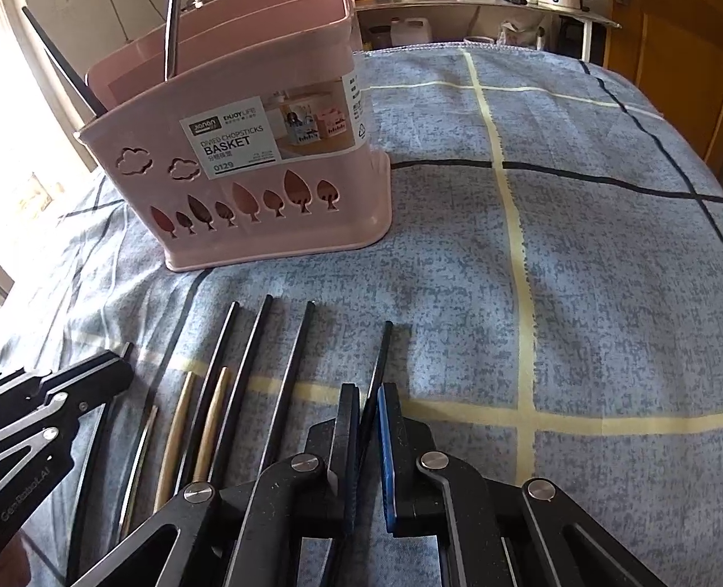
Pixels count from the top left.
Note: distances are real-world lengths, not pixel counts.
**Question:** Distance between the spot at pixel (x=540, y=457) and the spot at pixel (x=406, y=160) please
Round it.
**Answer:** They're about 0.19 m apart.

**Question:** Estimate depth: the spot at pixel (x=437, y=581). Round it.
**Answer:** Looks like 0.08 m.

**Question:** What's the depth to the spot at pixel (x=198, y=412)? Round it.
**Answer:** The depth is 0.13 m.

**Question:** Please tell me the depth of the spot at pixel (x=406, y=160) as seen from the camera. Round it.
**Answer:** 0.21 m from the camera.

**Question:** Report the depth value at the spot at pixel (x=540, y=457). Round it.
**Answer:** 0.10 m or so.

**Question:** For this image, determine the depth of the spot at pixel (x=653, y=344). Round it.
**Answer:** The depth is 0.11 m.

**Question:** Find the distance between the spot at pixel (x=257, y=86) and the camera. Round it.
**Answer:** Close to 0.11 m.

**Question:** Does the spot at pixel (x=409, y=347) sit beyond the 0.2 m mark from the camera?
**Answer:** No

